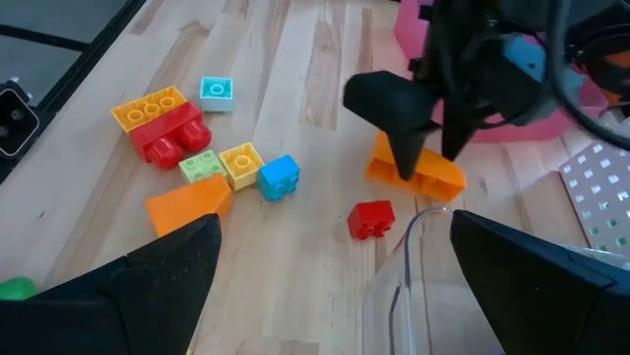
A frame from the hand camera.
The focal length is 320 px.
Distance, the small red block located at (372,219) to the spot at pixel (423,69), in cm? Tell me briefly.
roughly 12.9 cm
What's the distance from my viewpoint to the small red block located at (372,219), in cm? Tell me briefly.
27.2 cm, roughly.
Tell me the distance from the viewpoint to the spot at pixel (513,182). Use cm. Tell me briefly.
The depth is 36.7 cm.
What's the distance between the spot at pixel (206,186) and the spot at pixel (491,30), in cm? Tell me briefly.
About 23.8 cm.
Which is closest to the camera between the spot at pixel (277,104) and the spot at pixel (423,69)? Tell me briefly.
The spot at pixel (423,69) is closest.
